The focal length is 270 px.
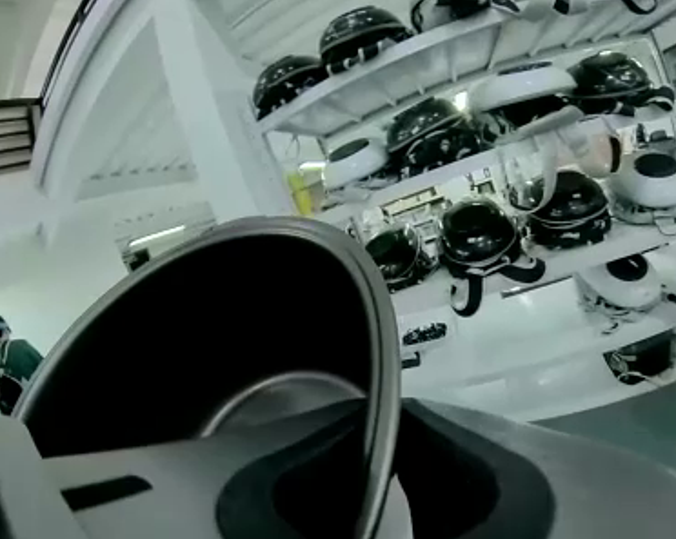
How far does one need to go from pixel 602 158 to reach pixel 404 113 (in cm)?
67.3

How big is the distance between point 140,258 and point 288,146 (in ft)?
19.01

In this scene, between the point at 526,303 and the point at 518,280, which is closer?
the point at 518,280

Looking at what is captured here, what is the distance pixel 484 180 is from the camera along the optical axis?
469.7cm

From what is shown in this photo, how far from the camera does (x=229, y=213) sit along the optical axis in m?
1.06

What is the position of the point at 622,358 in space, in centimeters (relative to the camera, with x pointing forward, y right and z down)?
(87.9, 137.6, 46.0)

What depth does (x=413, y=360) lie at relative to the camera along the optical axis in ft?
3.15

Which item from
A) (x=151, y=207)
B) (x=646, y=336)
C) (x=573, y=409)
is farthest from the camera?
(x=151, y=207)

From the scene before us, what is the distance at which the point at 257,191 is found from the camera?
3.368 feet

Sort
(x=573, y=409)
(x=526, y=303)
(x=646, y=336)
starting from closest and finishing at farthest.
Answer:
(x=646, y=336) → (x=573, y=409) → (x=526, y=303)

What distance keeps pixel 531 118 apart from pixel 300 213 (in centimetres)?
88.7

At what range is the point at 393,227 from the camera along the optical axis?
4.413ft

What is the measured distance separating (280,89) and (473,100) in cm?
69.1

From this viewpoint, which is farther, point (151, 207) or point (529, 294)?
point (151, 207)

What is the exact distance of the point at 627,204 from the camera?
0.68m

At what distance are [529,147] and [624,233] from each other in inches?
20.60

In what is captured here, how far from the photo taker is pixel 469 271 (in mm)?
941

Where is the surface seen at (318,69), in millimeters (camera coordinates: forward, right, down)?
(946, -102, -774)

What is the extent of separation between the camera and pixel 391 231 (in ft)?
4.28

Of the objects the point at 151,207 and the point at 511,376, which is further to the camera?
the point at 151,207

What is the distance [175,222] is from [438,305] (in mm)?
5841

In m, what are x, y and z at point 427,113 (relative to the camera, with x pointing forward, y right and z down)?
(0.809, 0.283, -0.528)

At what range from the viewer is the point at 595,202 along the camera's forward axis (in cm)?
68.5
